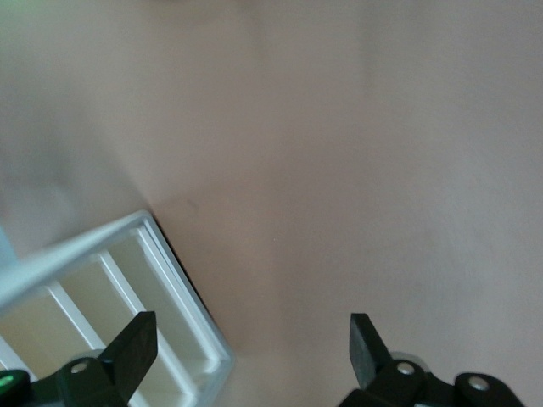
I need to know which is nearer the camera, the surface at (x=311, y=220) or the cabinet at (x=111, y=297). Reply in plain English.
Of the cabinet at (x=111, y=297) and the surface at (x=311, y=220), the one nearer the lens is the surface at (x=311, y=220).
At what distance from the camera does the surface at (x=313, y=268) appear (centimetres)? Reply in plain English.
The z-distance from the camera to the surface at (x=313, y=268) is 39.7cm.
camera distance: the surface at (x=313, y=186) less than the surface at (x=295, y=301)?
yep
Order the surface at (x=530, y=294) and the surface at (x=234, y=263) by distance to the camera: which is closest? Reply in plain English.
Looking at the surface at (x=530, y=294) and the surface at (x=234, y=263), the camera sits closer to the surface at (x=530, y=294).
Could you estimate how far the surface at (x=473, y=214) is from the camera (centimetres)? Reply in plain English.
The surface at (x=473, y=214) is at a depth of 29.8cm.
